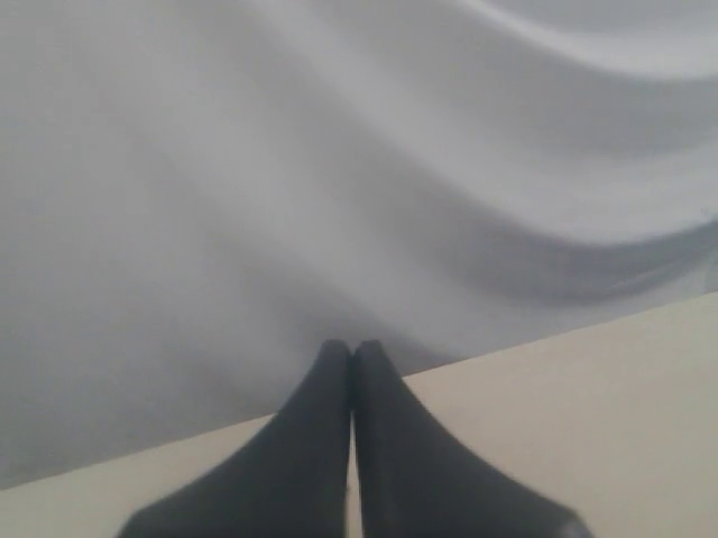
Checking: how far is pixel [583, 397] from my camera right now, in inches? 27 inches
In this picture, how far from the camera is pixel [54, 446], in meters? 0.89 meters
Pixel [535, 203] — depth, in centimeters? 95 centimeters
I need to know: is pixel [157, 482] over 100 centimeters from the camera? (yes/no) No
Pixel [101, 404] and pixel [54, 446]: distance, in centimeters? 10 centimeters
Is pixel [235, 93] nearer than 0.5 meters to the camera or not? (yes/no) No
